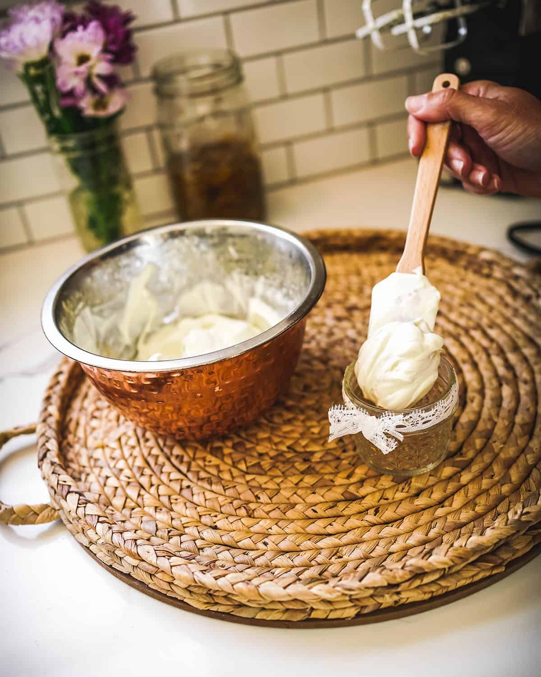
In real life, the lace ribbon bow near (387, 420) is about 7.6cm long.
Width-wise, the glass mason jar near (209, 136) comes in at 8.4cm.
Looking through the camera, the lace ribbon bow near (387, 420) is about 58.0cm away.
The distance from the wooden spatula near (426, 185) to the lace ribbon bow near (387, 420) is 16.8cm.
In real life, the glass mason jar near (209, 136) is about 15.8cm long.
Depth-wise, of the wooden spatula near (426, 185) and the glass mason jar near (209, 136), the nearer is the wooden spatula.
